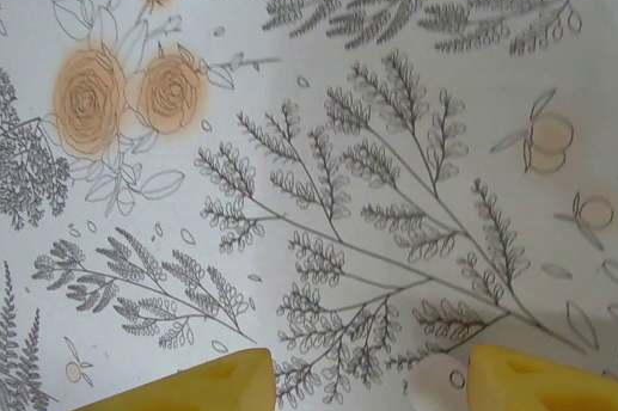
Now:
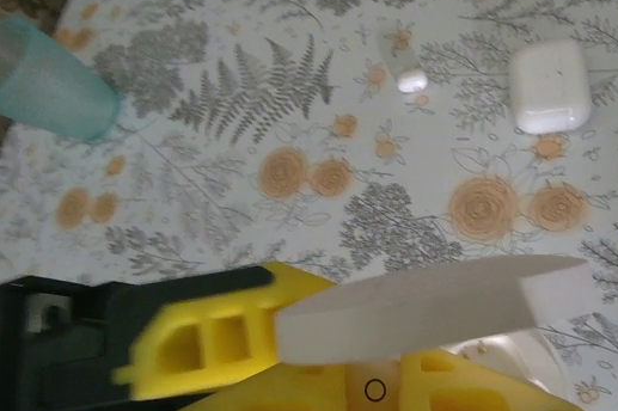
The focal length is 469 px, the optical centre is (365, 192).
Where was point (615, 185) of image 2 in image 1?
[243, 43]
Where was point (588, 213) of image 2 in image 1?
[208, 98]
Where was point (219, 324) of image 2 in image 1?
out of view
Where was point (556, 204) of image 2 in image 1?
[169, 86]
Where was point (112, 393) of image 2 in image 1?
moved
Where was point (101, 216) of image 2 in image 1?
out of view
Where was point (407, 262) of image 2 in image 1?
[17, 190]
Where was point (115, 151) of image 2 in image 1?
out of view
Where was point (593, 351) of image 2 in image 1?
[207, 326]
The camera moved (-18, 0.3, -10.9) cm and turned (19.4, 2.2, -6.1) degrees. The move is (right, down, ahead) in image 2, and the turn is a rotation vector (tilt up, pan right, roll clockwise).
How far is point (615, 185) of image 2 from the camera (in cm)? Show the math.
Match in image 1: (243, 43)
Lens distortion: small
With the camera's turn undone = (243, 43) rotated by (-19.4, -2.2, 6.1) degrees = (238, 193)
Shift in x = 238 - 615 = -377 px
Pixels from centre = 238 - 365 = -127 px
Depth = (focal length × move right - pixels from centre × move ahead) / shift = (469 × (-18) - (-127) × (-10.9)) / (-377) = (-8442 - 1384.3) / (-377) = -9826.3 / (-377) = 26.1 cm
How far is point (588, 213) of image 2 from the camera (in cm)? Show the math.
Match in image 1: (208, 98)
Lens distortion: small
With the camera's turn undone = (208, 98) rotated by (-19.4, -2.2, 6.1) degrees = (193, 241)
Shift in x = 193 - 588 = -395 px
Pixels from centre = 193 - 365 = -172 px
Depth = (focal length × move right - pixels from centre × move ahead) / shift = (469 × (-18) - (-172) × (-10.9)) / (-395) = (-8442 - 1874.8) / (-395) = -10316.8 / (-395) = 26.1 cm
